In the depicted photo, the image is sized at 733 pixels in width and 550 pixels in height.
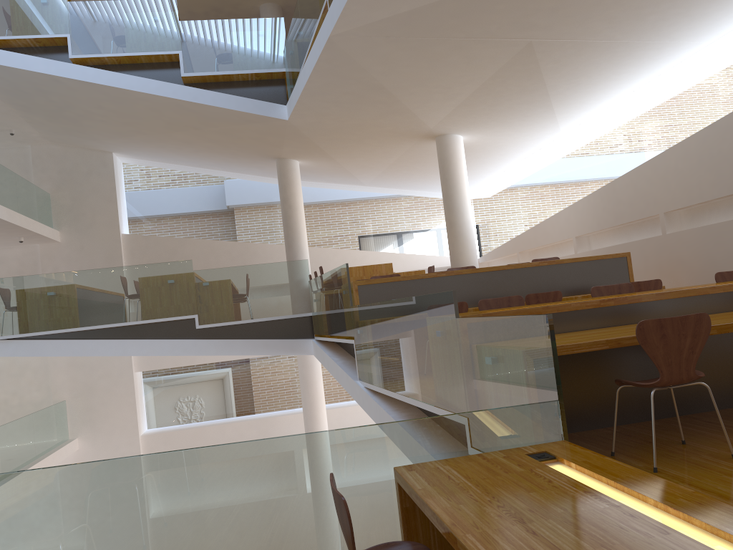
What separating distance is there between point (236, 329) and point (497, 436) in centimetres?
687

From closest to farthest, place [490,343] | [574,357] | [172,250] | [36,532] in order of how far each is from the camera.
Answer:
[36,532]
[490,343]
[574,357]
[172,250]

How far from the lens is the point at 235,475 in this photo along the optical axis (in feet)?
8.60

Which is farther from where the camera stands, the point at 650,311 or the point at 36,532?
the point at 650,311

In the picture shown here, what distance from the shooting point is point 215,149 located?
11.7 metres

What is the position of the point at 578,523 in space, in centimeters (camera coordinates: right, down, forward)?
(59, 69, 176)

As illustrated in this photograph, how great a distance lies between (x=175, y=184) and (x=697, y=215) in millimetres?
10075

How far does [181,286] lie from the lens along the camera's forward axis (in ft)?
28.9

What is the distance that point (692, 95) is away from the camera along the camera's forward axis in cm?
715

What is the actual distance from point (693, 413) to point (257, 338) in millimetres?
6331

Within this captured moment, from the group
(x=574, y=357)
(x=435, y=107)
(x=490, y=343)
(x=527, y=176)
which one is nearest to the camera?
(x=490, y=343)

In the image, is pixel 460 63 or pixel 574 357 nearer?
pixel 574 357

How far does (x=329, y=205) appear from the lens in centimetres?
1400

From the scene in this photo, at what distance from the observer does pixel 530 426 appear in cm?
274

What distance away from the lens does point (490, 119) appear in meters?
9.10

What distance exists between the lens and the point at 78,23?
885cm

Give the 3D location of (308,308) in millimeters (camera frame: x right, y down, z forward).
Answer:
(-823, 475, 9067)

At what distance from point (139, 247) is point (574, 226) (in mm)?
8511

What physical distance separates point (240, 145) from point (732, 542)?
1044 cm

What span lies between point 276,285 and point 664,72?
5609mm

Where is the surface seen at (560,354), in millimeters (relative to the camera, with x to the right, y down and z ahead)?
(954, 388, 3115)

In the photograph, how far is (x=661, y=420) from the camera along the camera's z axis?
155 inches

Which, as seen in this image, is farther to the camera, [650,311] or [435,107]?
[435,107]
